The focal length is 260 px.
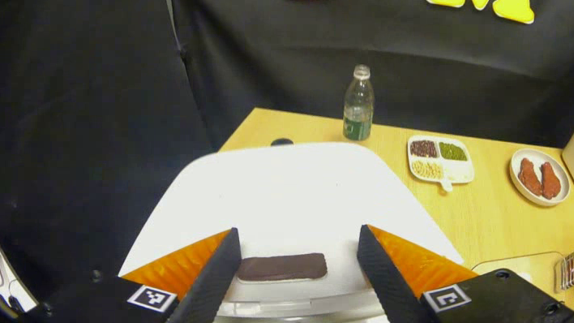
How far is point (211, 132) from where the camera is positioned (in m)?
0.904

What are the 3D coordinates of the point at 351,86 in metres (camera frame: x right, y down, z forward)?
(0.119, -0.156, 0.449)

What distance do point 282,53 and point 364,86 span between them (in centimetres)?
29.9

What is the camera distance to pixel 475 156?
491mm

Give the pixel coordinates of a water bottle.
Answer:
(357, 105)

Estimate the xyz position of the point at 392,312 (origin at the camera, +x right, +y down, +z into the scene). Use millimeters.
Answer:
(42, 75, 86)

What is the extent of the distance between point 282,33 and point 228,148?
0.356 meters

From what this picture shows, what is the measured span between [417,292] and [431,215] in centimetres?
37.8

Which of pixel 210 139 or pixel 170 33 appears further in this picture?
pixel 210 139

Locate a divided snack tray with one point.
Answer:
(439,158)

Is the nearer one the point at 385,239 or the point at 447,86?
the point at 385,239

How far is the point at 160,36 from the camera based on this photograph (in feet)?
1.939

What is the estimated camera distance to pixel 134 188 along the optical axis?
728mm

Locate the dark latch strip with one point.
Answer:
(282, 267)

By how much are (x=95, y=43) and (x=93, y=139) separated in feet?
0.929

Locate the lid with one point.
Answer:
[293, 195]

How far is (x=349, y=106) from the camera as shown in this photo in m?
0.473

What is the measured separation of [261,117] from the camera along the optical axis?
0.681m

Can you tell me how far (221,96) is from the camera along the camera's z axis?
2.543ft

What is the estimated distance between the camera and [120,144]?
636 millimetres
